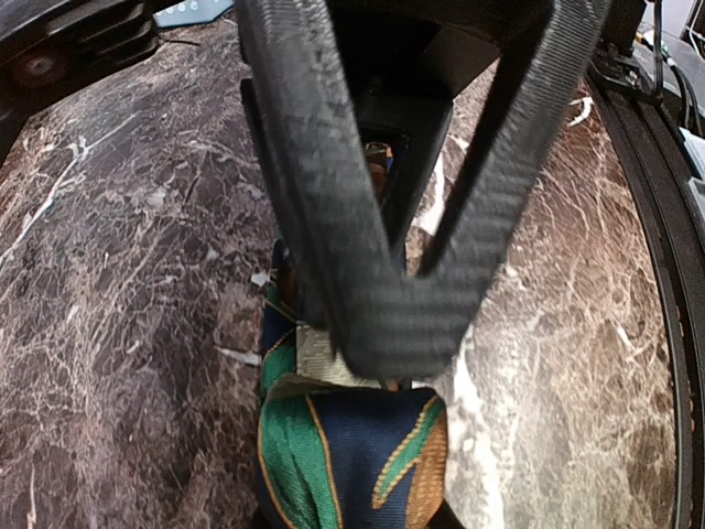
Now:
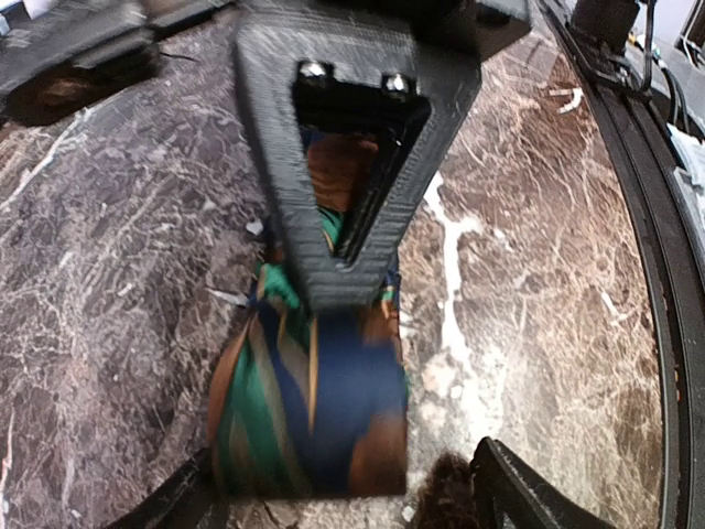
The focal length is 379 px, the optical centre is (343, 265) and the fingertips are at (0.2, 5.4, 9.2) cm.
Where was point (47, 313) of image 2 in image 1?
[58, 370]
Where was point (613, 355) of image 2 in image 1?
[627, 393]
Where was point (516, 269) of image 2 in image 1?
[529, 310]
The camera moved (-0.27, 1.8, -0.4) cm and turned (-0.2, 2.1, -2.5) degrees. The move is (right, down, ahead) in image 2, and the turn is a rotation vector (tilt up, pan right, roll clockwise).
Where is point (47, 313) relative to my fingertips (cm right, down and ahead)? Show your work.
In image 1: (58, 370)
Lens distortion: too large to triangulate
Depth ≈ 12.1 cm
Right of the camera ≈ -12.1 cm
Down from the camera ≈ 1.9 cm
Offset = (right, down, depth) - fingertips = (-12.1, 1.9, 12.1) - (0.2, 5.4, 9.2) = (-12.3, -3.5, 2.9) cm
Between the fingers? no
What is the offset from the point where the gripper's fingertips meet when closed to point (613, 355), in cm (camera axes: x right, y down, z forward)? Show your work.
In image 1: (627, 393)
Lens distortion: too large to triangulate
Depth ≈ 11.8 cm
Right of the camera ≈ 10.5 cm
Down from the camera ≈ 3.5 cm
Offset = (right, down, depth) - fingertips = (10.5, 3.5, 11.8) - (0.2, 5.4, 9.2) = (10.3, -1.9, 2.6) cm
Between the fingers? no
